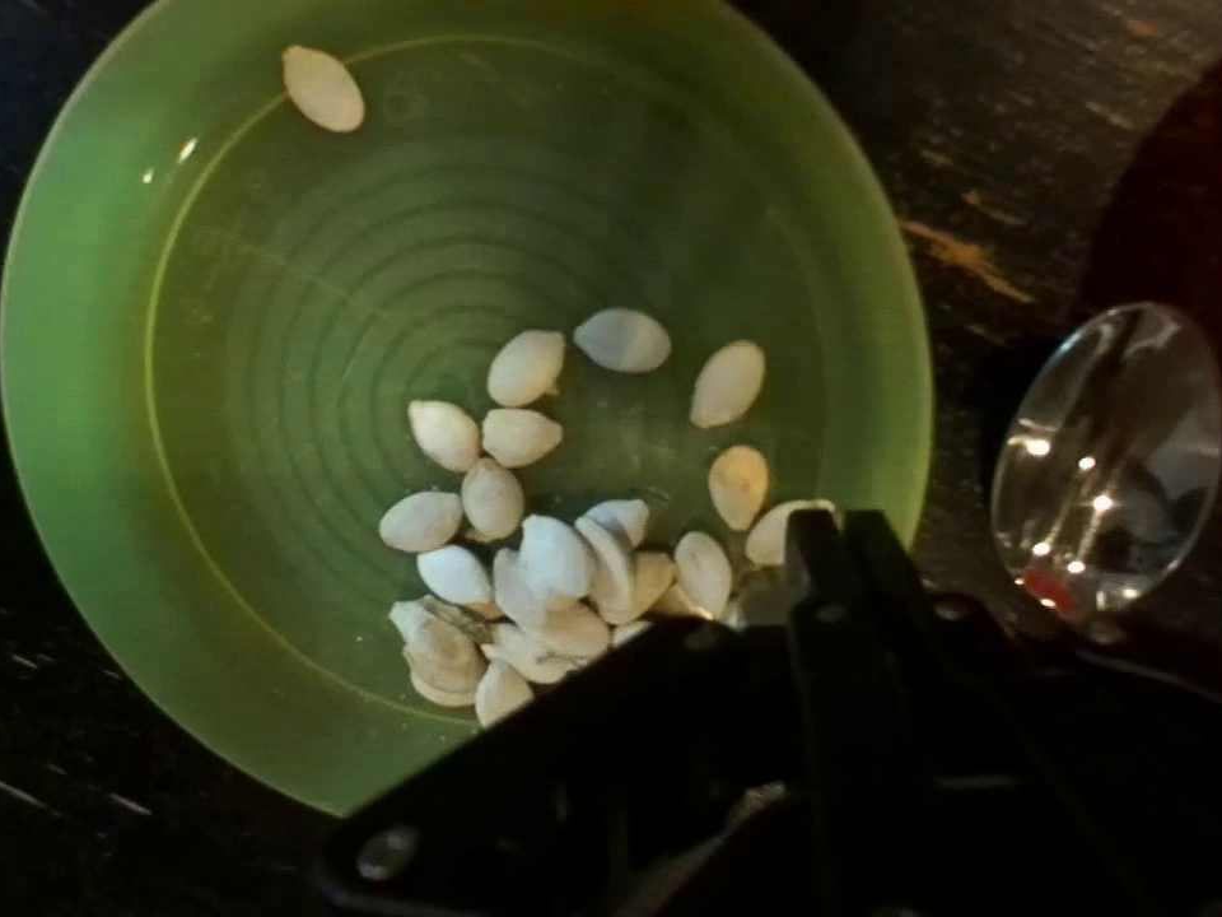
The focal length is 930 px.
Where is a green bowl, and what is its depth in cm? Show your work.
Position in the image: (83, 383)
Endpoints: (29, 513), (840, 122)
Apparent size = sqrt((840 - 29)**2 + (513 - 122)**2) = 900 px
Physical size ~ 18.6 cm
Distance = focal length * physical size / apparent size = 930 * 18.6 / 900 = 19.2 cm
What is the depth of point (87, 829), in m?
0.240
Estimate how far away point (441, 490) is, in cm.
20.4
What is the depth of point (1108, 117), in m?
0.180
